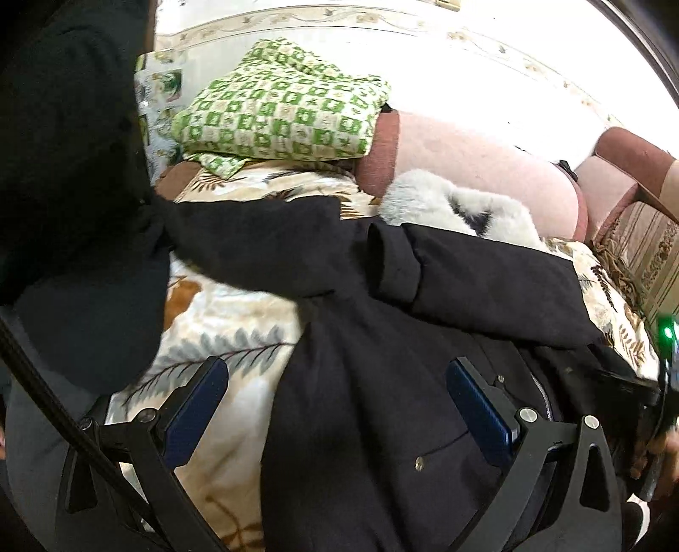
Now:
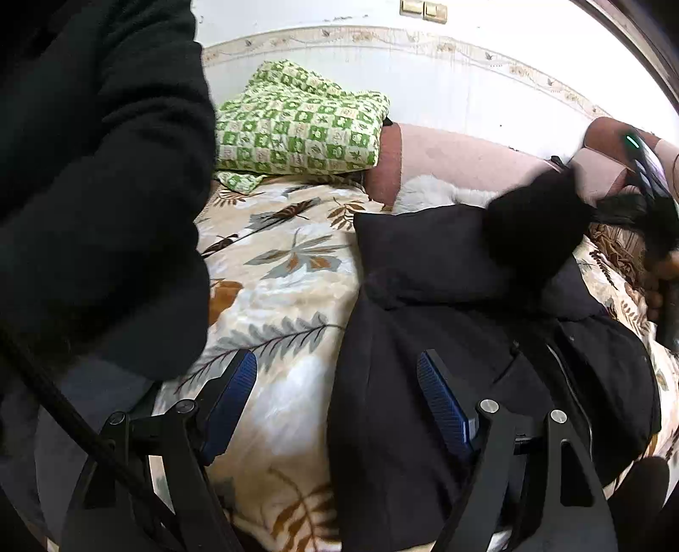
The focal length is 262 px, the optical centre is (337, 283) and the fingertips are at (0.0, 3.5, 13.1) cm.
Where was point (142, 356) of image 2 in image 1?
[87, 367]
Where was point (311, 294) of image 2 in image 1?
[271, 303]
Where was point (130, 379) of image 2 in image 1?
[73, 390]
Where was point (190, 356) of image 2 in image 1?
[139, 366]
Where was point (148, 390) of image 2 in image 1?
[96, 401]
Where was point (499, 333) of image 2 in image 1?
[482, 362]
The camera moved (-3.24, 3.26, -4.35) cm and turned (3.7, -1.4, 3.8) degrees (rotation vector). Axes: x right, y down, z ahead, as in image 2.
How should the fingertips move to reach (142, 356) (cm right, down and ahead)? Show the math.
Same point in image 1: (87, 367)
Lens distortion: too large to triangulate
Estimated depth ~ 18.4 cm
Right of the camera ~ -18.0 cm
Down from the camera ~ 6.7 cm
Offset = (right, down, depth) - fingertips = (-18.0, 6.7, 18.4) - (0.0, 3.5, 13.1) = (-18.0, 3.2, 5.3) cm
Is that point where the fingertips would close? no
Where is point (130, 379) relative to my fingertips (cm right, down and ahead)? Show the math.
Same point in image 1: (73, 390)
Lens distortion: too large to triangulate
Estimated depth ~ 16.3 cm
Right of the camera ~ -18.2 cm
Down from the camera ~ 8.4 cm
Offset = (right, down, depth) - fingertips = (-18.2, 8.4, 16.3) - (0.0, 3.5, 13.1) = (-18.2, 4.9, 3.2) cm
Is that point where the fingertips would close? no
